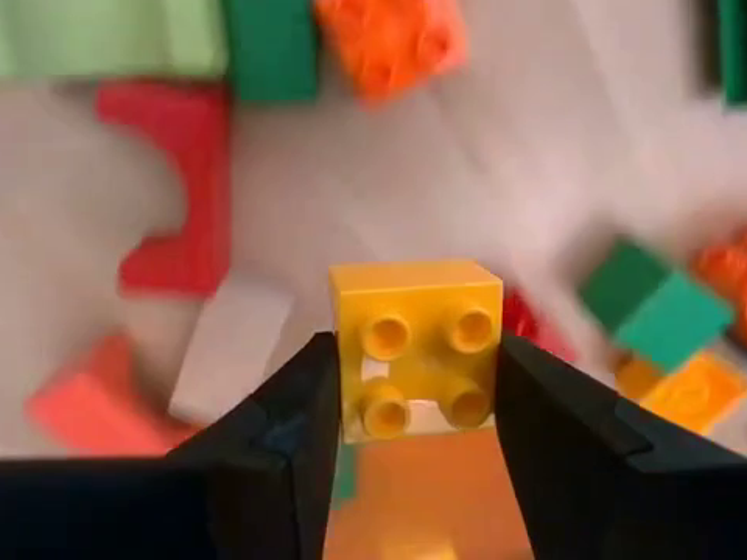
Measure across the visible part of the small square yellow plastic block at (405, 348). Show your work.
Real size ≈ 3.0 cm
Edges: (340, 354), (498, 340)
Size in pixels = sqrt((498 - 340)^2 + (354 - 340)^2) = 159 px
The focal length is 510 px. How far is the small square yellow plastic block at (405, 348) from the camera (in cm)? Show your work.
Distance from the camera = focal length * real size / size in pixels = 510 * 3.0 / 159 = 9.6 cm
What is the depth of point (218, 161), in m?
0.145
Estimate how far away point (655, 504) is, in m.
0.053
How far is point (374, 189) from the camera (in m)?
0.173
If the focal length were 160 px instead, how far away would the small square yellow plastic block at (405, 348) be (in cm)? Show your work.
Distance from the camera = focal length * real size / size in pixels = 160 * 3.0 / 159 = 3.0 cm
